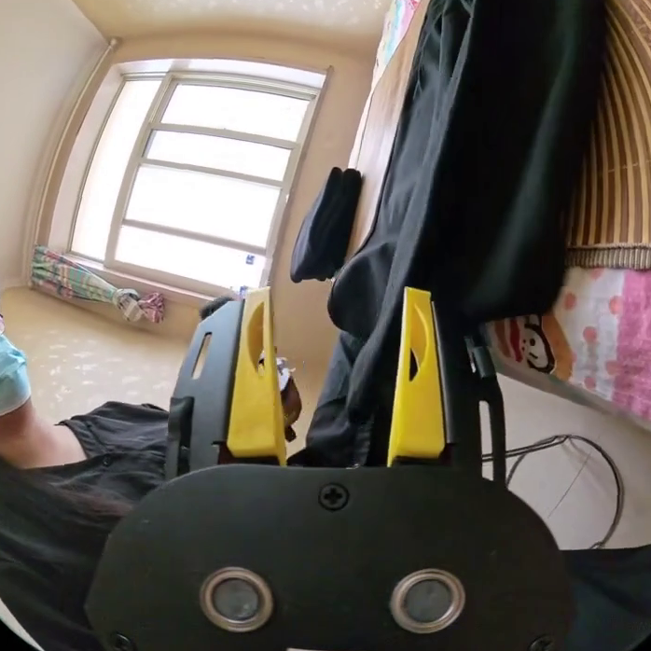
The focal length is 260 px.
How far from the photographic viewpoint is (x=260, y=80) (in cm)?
133.9

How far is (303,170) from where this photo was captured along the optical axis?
4.830 feet

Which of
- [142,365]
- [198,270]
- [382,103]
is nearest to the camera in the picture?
[382,103]

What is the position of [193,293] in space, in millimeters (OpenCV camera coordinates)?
(-928, -207, 1688)

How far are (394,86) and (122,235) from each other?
6.946ft

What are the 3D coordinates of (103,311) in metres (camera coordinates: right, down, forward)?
(-1.644, -0.051, 1.521)

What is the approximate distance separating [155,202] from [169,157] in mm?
369

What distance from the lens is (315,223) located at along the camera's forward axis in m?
0.78

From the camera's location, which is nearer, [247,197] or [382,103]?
[382,103]

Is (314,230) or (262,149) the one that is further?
(262,149)

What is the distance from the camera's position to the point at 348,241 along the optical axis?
795 mm

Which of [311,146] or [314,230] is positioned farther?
[311,146]

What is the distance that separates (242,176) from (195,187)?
37.4cm

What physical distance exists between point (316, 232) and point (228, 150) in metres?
1.39

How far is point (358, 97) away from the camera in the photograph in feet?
4.27

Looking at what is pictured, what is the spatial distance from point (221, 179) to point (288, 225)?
637 mm

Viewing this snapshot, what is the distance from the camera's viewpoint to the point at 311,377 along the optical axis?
6.004ft

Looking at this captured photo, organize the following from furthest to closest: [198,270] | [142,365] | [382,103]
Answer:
1. [198,270]
2. [142,365]
3. [382,103]

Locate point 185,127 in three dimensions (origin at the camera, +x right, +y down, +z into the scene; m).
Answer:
(-1.098, -1.463, 1.444)

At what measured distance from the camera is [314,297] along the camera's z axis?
1.72 metres

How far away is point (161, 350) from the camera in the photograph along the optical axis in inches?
58.06

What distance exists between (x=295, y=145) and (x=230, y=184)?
53.0 cm

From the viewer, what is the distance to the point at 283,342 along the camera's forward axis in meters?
1.81
